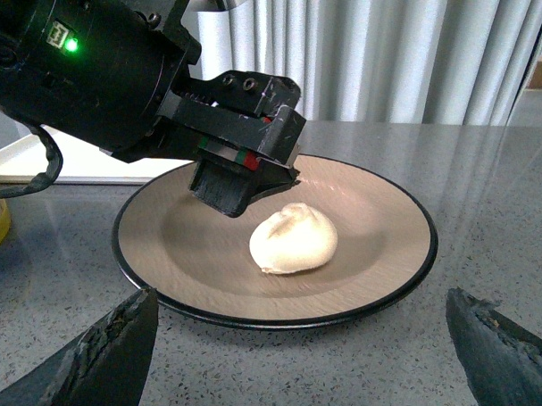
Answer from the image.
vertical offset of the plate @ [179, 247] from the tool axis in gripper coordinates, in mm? 79 millimetres down
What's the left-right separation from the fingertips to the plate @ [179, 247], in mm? 72 millimetres to the left
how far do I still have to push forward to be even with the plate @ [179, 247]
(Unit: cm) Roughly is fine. 14 centimetres
